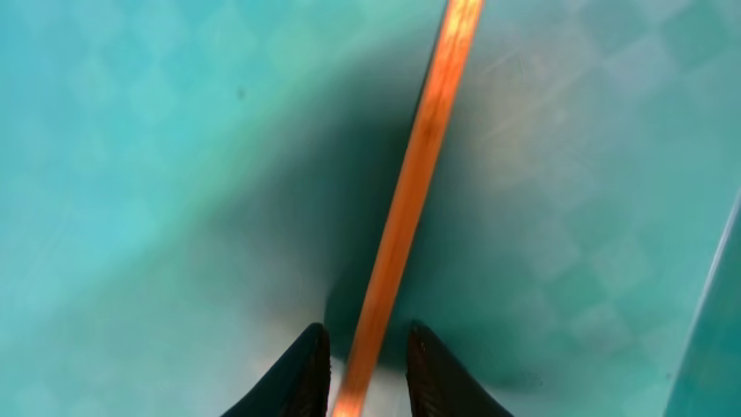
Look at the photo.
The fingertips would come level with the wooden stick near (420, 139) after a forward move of 1.6 cm.
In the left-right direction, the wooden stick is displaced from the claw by 1.3 cm right.
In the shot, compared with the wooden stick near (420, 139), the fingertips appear lower.
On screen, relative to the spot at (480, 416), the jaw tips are higher.
